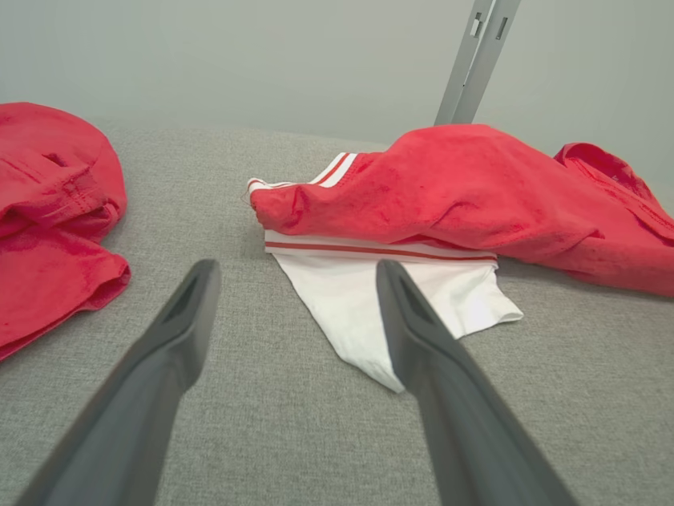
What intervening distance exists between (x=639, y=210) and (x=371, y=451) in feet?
1.049

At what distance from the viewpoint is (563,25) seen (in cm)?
70.0

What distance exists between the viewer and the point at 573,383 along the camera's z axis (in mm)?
234

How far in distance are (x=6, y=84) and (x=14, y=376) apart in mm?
760

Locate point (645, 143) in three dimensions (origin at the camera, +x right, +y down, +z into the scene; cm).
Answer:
(63.1, -22.4, 85.5)

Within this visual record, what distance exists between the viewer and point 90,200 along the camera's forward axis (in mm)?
208

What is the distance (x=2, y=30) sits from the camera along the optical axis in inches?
22.97

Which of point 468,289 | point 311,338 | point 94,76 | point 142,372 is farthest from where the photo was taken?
point 94,76

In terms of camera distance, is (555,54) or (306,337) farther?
(555,54)

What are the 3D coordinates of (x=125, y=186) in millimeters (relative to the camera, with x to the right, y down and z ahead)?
(-173, -55, 297)

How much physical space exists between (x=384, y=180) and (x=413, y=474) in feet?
0.538

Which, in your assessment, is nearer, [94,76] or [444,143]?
[444,143]

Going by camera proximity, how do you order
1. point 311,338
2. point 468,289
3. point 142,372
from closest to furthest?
point 142,372
point 311,338
point 468,289

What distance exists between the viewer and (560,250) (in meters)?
0.287

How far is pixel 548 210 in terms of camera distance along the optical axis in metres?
0.286

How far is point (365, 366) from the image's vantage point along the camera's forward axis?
0.683ft

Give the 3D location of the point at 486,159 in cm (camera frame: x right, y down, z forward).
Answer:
(11.6, -7.3, 31.7)

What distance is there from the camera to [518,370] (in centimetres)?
23.2

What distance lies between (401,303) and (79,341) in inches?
7.11

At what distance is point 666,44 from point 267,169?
809 mm

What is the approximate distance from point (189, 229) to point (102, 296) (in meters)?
0.080

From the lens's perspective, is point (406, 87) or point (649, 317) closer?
point (649, 317)

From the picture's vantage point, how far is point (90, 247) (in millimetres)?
214
